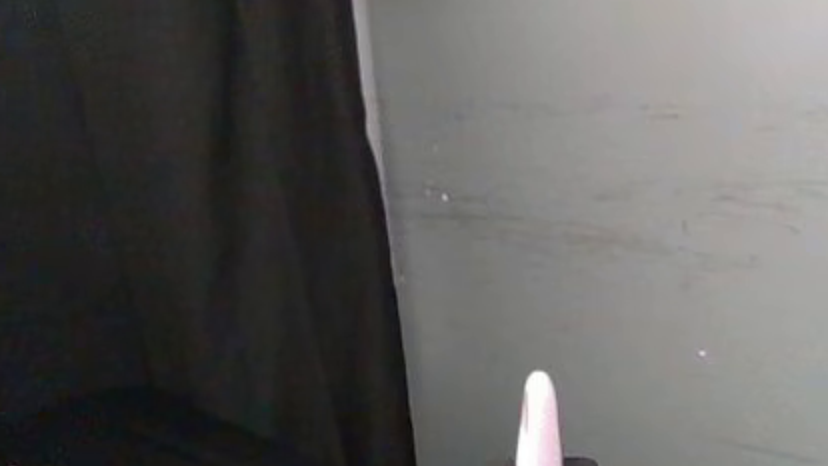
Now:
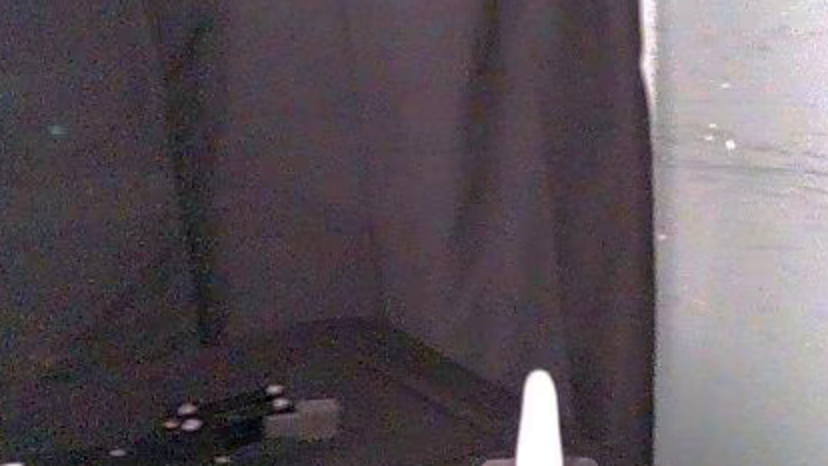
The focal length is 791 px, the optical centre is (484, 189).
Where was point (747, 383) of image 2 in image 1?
[480, 397]
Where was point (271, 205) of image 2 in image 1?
[22, 293]
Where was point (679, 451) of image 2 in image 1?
[436, 464]
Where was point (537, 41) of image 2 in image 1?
[271, 119]
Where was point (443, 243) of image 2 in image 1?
[200, 307]
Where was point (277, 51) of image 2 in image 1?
[14, 149]
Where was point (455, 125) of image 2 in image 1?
[201, 200]
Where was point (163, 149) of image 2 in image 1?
out of view
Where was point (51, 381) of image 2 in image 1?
out of view
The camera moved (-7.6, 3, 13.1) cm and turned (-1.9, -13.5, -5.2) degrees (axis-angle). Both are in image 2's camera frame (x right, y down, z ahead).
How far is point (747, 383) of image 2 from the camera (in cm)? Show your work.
In image 1: (480, 397)
Lens distortion: small
Corrected for the turn = (480, 397) rotated by (1.9, 13.5, 5.2) degrees = (650, 381)
Parallax in x = 650 - 747 = -97 px
Pixels from centre = 650 - 484 = 166 px
Depth = (focal length · move right - pixels from centre · move ahead) / parallax = (791 · (-7.6) - 166 · 13.1) / (-97) = (-6011.6 - 2174.6) / (-97) = -8186.2 / (-97) = 84.4 cm
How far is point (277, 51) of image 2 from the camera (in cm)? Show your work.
In image 1: (14, 149)
Lens distortion: small
Corrected for the turn = (14, 149) rotated by (1.9, 13.5, 5.2) degrees = (244, 97)
Parallax in y = 97 - 51 = 46 px
Pixels from centre = 97 - 189 = -92 px
Depth = (focal length · move down - pixels from centre · move ahead) / parallax = (791 · 3 - (-92) · 13.1) / 46 = (2373 - (-1205.2)) / 46 = 3578.2 / 46 = 77.8 cm
